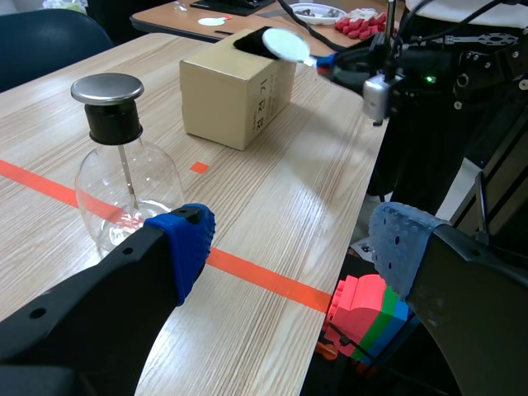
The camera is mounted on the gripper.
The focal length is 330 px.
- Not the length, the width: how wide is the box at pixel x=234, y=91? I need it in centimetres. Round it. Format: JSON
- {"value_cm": 15}
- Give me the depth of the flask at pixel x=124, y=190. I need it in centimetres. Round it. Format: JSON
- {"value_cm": 26}
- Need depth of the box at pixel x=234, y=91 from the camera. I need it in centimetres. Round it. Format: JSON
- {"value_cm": 40}
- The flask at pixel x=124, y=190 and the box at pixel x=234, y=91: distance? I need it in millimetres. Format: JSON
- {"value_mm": 200}
